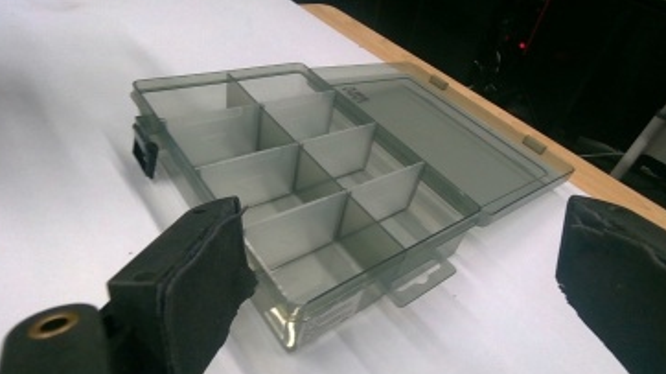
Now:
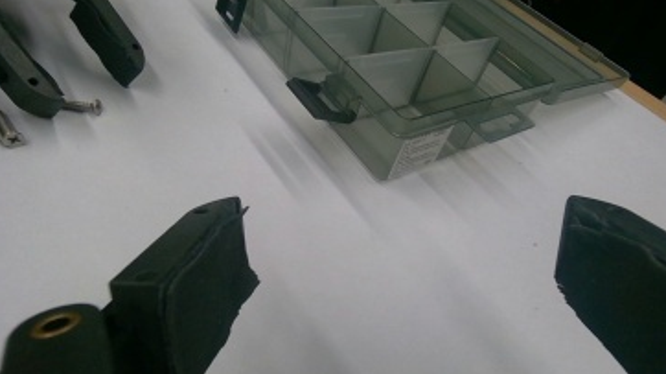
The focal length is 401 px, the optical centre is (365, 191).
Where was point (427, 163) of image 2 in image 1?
[344, 319]
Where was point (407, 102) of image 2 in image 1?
[331, 238]
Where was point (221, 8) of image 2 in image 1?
[137, 153]
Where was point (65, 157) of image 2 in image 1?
out of view
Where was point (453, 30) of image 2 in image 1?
[385, 147]
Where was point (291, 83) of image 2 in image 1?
hidden
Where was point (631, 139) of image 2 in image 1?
hidden
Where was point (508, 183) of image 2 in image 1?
[439, 327]
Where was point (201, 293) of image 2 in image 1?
on the gripper
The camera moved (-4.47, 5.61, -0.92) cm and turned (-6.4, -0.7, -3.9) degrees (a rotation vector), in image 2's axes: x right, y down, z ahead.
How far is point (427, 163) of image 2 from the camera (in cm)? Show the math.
Same point in image 1: (344, 319)
Lens distortion: small
With the camera's turn undone = (344, 319) rotated by (6.4, 0.7, 3.9) degrees = (343, 270)
Shift in y = 270 - 163 = 107 px
Pixels from centre = 270 - 191 = 79 px
Depth = (focal length * move down - pixels from centre * move ahead) / shift = (401 * 5.61 - 79 * (-0.92)) / 107 = (2249.61 - (-72.68)) / 107 = 2322.29 / 107 = 21.7 cm
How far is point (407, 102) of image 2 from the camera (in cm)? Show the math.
Same point in image 1: (331, 238)
Lens distortion: small
With the camera's turn undone = (331, 238) rotated by (6.4, 0.7, 3.9) degrees = (335, 191)
Shift in y = 191 - 102 = 89 px
Pixels from centre = 191 - 191 = 0 px
Depth = (focal length * move down - pixels from centre * move ahead) / shift = (401 * 5.61 - 0 * (-0.92)) / 89 = (2249.61 - 0) / 89 = 2249.61 / 89 = 25.3 cm
